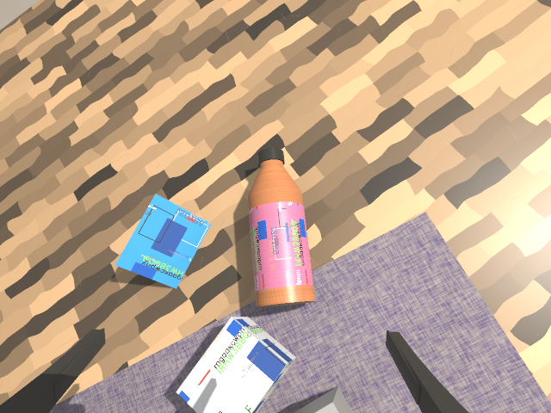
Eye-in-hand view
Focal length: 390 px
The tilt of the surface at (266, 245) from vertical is 74°.
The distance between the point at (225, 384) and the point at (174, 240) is 16.7 centimetres.
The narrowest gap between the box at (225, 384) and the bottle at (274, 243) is 1.9 centimetres.
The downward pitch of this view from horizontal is 70°.
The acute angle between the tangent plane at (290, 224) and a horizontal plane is 36°.
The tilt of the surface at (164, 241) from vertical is 37°.
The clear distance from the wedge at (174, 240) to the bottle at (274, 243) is 6.2 centimetres.
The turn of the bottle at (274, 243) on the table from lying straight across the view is 84°.
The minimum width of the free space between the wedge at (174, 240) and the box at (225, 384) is 8.9 centimetres.
